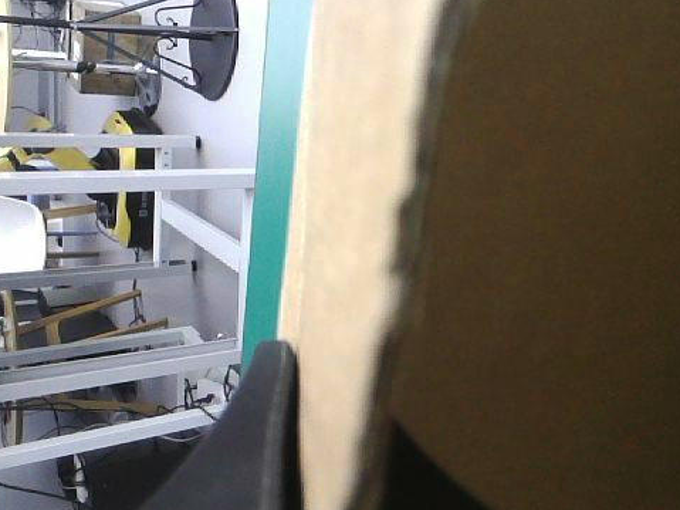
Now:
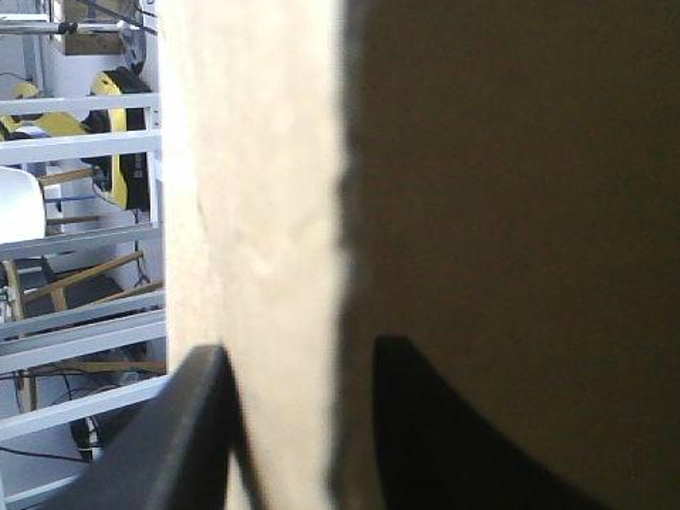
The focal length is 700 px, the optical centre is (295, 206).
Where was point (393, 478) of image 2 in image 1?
on the gripper
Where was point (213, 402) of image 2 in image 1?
on the gripper
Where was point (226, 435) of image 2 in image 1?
on the gripper
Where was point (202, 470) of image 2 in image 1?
on the gripper
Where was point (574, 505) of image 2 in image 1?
on the gripper
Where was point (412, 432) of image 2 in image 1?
on the gripper
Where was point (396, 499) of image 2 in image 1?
on the gripper
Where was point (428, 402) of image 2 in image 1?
on the gripper
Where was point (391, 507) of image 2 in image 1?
on the gripper
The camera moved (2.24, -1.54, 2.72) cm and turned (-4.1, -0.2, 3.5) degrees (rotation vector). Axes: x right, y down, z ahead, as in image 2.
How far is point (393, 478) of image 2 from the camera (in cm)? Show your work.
In image 1: it moves with the camera, so can't triangulate
Depth: about 10.2 cm
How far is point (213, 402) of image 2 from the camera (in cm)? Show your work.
In image 1: it moves with the camera, so can't triangulate
Depth: about 9.7 cm
